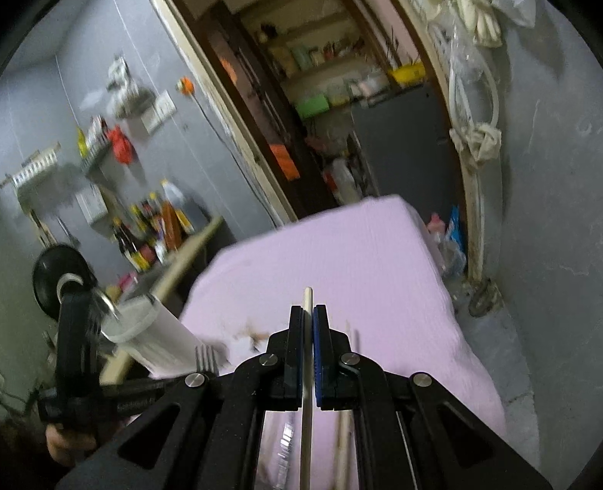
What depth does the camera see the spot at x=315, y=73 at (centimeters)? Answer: 157.1
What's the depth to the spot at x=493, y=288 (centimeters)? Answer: 79.8
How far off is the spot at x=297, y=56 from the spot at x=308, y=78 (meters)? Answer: 0.224
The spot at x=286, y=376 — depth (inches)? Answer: 2.8
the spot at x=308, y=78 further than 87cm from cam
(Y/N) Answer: Y.
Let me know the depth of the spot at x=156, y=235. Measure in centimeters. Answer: 92.2
